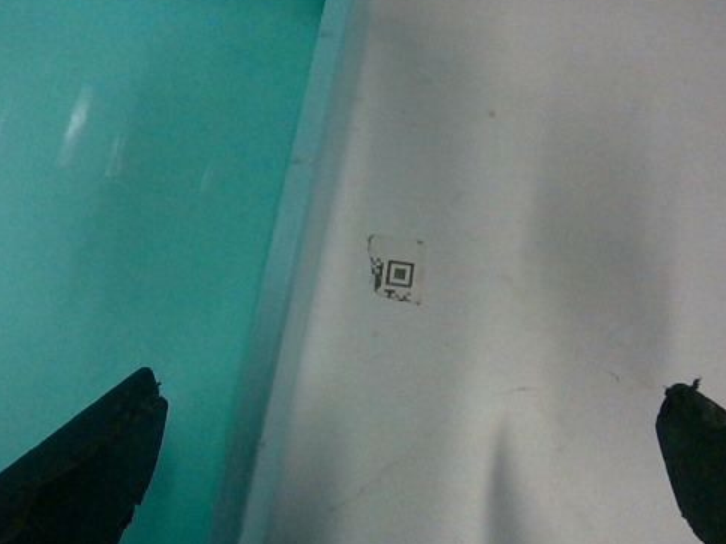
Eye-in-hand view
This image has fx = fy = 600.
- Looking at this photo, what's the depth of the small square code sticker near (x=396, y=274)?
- ~17.9 centimetres
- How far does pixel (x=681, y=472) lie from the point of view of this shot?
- ~9.5 centimetres
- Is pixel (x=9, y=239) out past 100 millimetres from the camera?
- yes
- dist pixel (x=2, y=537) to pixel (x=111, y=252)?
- ~12.4 centimetres
